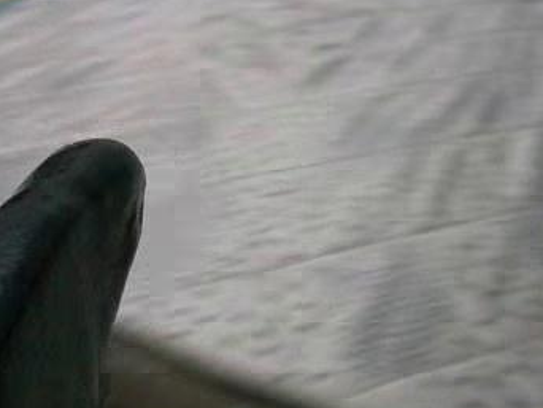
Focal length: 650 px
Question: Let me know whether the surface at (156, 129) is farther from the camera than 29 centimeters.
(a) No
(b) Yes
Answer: b

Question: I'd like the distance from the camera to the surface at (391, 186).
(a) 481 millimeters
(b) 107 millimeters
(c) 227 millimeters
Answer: a

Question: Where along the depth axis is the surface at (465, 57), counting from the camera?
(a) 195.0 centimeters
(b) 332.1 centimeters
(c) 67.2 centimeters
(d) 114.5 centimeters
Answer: c

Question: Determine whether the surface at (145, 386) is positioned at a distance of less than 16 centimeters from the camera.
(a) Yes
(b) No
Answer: b

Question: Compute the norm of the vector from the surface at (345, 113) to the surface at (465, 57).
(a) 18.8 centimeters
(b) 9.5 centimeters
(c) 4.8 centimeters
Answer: a

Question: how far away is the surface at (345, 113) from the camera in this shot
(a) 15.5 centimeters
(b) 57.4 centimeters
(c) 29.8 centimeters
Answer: b

